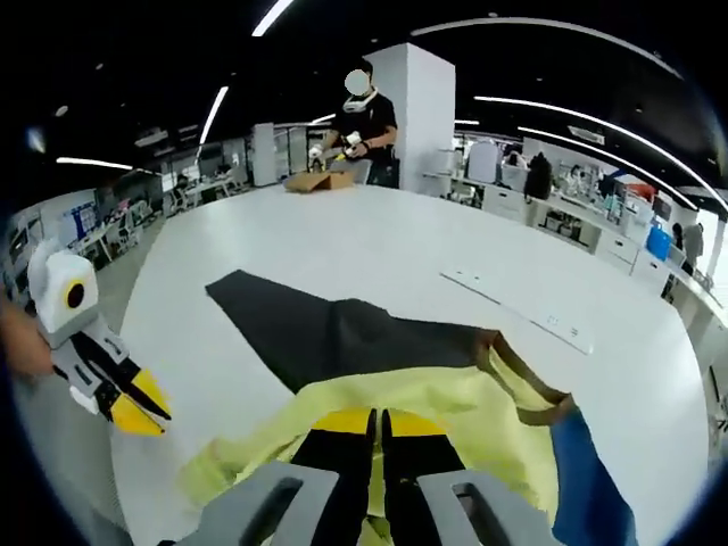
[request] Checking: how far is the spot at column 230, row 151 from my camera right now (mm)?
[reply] 4173
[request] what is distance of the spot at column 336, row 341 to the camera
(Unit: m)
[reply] 0.265
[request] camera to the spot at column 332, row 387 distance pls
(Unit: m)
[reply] 0.201
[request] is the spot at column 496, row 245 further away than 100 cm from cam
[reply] no
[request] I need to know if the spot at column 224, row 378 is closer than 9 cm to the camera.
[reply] no
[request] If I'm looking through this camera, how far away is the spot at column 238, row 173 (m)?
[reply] 4.529
